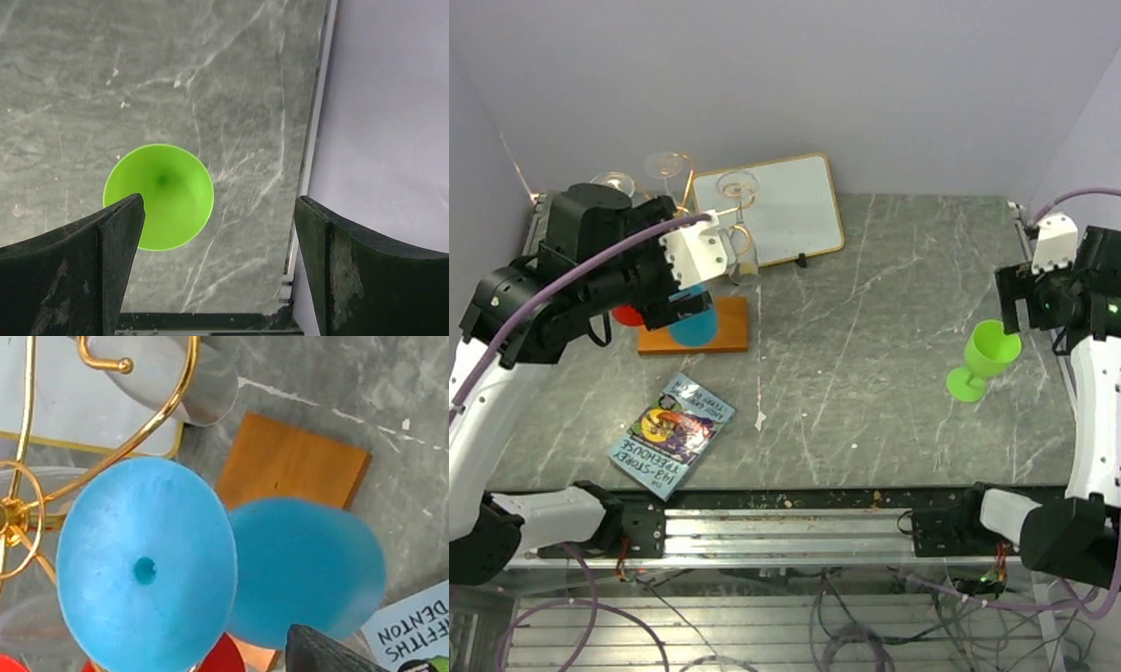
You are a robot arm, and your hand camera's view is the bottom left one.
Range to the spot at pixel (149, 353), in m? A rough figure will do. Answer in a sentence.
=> In this image, the depth of the spot at pixel (149, 353) is roughly 0.35 m.
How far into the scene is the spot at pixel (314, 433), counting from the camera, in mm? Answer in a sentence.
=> In this image, the depth of the spot at pixel (314, 433) is roughly 523 mm.
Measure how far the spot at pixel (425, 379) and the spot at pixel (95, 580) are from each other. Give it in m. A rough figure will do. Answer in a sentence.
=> The spot at pixel (425, 379) and the spot at pixel (95, 580) sit about 0.38 m from each other.
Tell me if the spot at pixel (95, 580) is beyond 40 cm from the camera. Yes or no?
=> no
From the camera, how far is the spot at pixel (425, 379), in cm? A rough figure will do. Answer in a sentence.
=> The estimated depth of the spot at pixel (425, 379) from the camera is 49 cm.
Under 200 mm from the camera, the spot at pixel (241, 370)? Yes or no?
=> no
